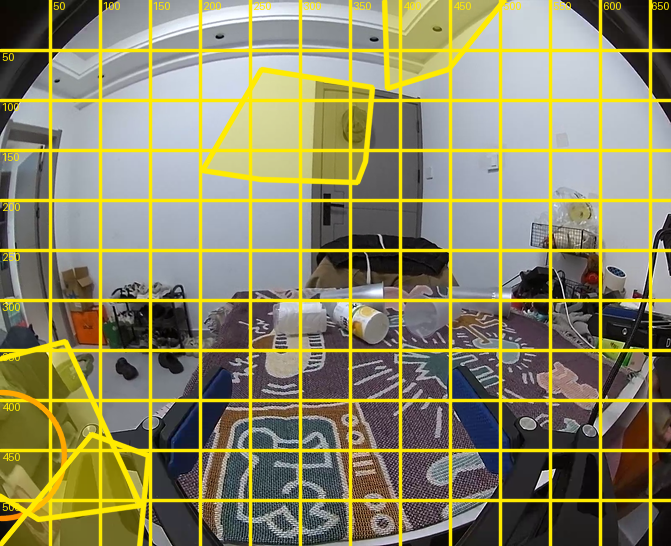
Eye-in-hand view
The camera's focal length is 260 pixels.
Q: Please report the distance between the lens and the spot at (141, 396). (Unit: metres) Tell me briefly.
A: Close to 1.16 m.
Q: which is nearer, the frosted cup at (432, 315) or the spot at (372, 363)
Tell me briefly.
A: the spot at (372, 363)
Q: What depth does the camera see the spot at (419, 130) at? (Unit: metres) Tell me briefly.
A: Close to 1.78 m.
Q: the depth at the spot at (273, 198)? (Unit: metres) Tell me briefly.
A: 1.74 m or so.
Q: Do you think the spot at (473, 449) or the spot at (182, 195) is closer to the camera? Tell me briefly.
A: The spot at (473, 449) is the nearer one.
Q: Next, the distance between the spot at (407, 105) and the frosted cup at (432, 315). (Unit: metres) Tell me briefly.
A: Roughly 2.04 m.
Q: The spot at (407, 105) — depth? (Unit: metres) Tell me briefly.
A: The spot at (407, 105) sits about 1.69 m away.
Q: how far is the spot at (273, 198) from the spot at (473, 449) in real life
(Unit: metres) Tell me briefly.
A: Estimated: 1.85 m.
